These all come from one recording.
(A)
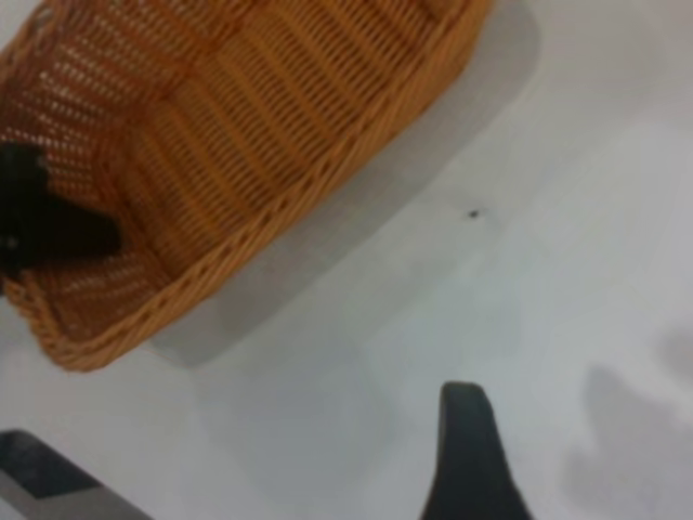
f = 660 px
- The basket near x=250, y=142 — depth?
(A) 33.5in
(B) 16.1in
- (B) 16.1in
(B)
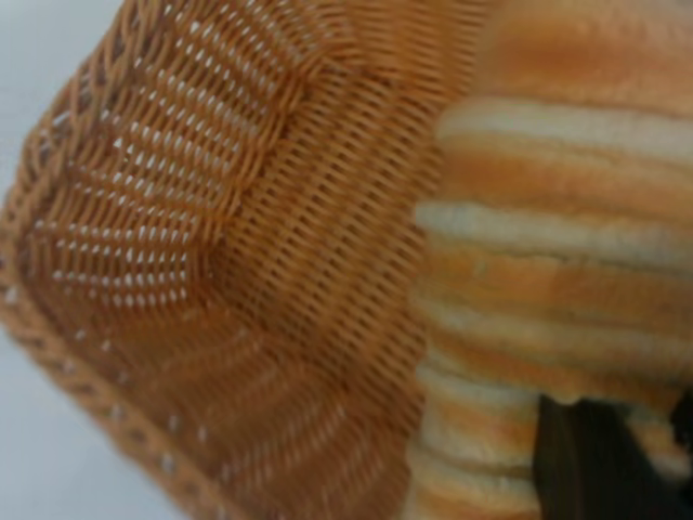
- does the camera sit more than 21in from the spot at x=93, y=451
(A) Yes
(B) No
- (B) No
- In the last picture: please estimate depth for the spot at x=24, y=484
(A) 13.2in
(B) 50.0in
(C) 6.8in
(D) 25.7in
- (A) 13.2in
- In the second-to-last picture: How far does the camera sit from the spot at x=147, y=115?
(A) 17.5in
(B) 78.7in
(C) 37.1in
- (A) 17.5in
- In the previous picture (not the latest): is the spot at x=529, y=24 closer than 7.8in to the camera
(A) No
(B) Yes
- (A) No
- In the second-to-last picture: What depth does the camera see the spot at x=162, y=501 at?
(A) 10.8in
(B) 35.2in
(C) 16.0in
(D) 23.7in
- (C) 16.0in
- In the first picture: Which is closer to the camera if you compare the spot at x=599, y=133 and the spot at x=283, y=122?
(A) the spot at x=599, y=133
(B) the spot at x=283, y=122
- (A) the spot at x=599, y=133
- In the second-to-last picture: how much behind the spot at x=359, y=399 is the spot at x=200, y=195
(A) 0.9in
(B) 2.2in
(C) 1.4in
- (B) 2.2in
